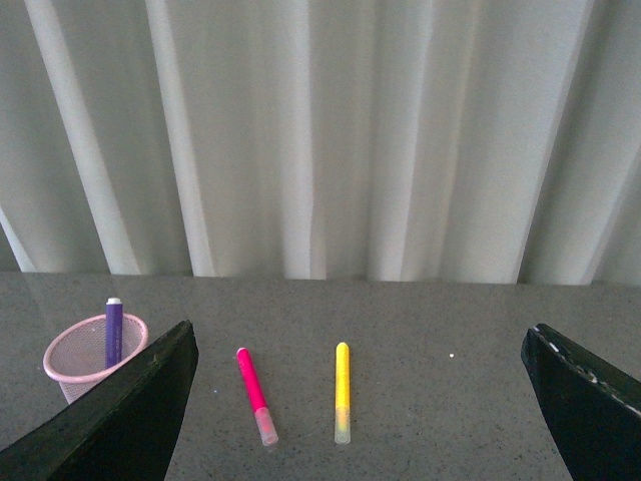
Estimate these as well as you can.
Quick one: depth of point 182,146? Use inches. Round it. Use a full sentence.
Seen from the camera, point 182,146 lies at a depth of 21 inches.
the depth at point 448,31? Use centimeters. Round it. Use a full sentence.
Looking through the camera, point 448,31 is about 48 centimeters away.
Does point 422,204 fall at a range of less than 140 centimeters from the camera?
yes
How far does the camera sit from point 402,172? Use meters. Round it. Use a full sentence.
Relative to the camera, point 402,172 sits at a depth of 0.57 meters.
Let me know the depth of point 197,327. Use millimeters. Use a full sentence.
Point 197,327 appears at a camera distance of 550 millimeters.
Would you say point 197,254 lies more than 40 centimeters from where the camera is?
yes
